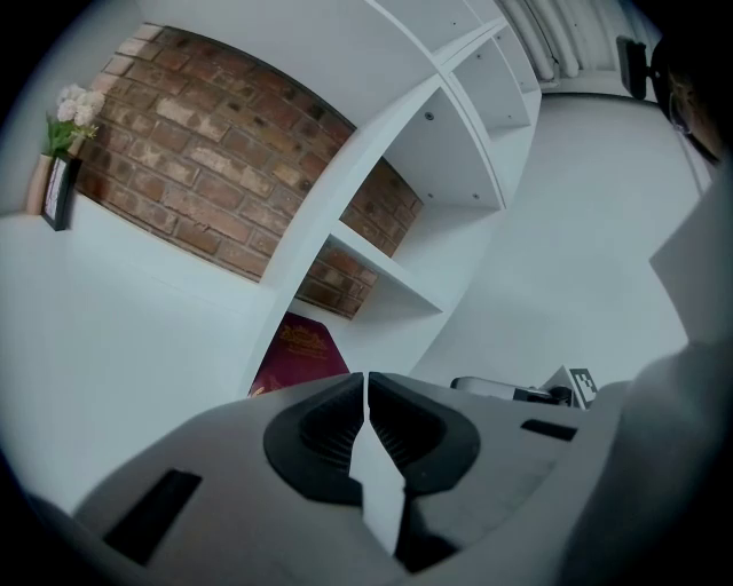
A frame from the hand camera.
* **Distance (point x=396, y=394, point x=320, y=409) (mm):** 31
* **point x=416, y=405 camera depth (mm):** 54
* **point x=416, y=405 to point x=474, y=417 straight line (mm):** 20
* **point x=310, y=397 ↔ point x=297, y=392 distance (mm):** 8
